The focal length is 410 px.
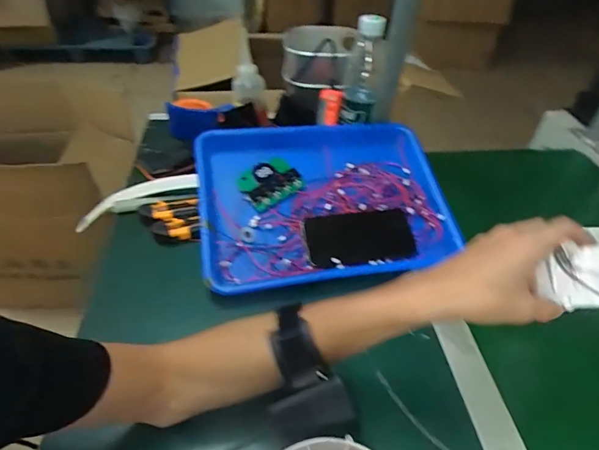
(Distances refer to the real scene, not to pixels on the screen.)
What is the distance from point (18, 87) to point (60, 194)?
0.526m

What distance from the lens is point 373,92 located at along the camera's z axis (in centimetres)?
63.4

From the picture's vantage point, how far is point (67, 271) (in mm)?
1134

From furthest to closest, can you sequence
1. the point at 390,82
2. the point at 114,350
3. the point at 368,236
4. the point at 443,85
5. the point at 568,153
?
1. the point at 443,85
2. the point at 568,153
3. the point at 390,82
4. the point at 368,236
5. the point at 114,350

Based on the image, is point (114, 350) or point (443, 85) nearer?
point (114, 350)

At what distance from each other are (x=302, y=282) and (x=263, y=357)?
0.527ft

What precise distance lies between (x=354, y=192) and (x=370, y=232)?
7.0 cm

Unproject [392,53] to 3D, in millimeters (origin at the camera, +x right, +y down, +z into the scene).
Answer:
(133, -247, 593)

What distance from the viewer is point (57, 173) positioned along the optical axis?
3.120 ft

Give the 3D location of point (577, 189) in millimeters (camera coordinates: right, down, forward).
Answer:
(517, -66, 765)

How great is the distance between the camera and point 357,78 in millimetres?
669

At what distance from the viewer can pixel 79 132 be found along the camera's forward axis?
4.255 ft

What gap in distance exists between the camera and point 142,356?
1.070ft

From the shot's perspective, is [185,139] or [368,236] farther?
[185,139]

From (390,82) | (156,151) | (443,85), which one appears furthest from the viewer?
(443,85)

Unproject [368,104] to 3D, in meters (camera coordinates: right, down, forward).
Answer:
(0.106, -0.185, 0.635)

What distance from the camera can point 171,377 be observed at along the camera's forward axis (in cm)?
33.0

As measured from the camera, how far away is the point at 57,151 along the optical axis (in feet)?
4.402

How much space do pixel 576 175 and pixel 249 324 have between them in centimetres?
70.9

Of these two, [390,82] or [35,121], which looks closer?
[390,82]

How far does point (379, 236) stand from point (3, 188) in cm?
91.5

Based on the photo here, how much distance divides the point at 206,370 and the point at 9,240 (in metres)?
0.984

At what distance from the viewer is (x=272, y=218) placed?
21.70 inches
